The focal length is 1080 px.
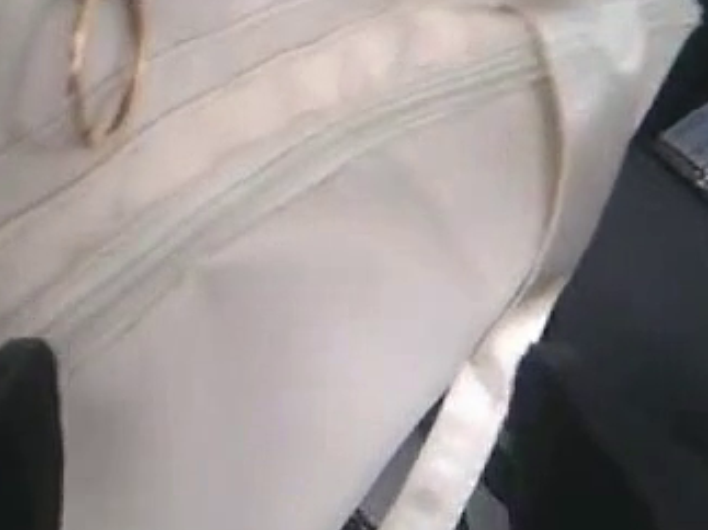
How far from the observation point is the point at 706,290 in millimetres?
492

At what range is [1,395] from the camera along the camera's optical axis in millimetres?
100

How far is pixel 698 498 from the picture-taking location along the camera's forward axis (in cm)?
8.9

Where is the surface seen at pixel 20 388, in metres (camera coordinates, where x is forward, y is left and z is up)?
(0.103, 0.032, -0.012)

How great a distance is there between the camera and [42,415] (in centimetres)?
10.9

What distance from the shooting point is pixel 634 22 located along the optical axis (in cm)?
26.9

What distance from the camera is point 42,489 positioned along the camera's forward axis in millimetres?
111

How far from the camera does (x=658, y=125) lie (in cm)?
48.1

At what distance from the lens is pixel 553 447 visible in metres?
0.11

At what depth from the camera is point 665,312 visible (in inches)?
19.05
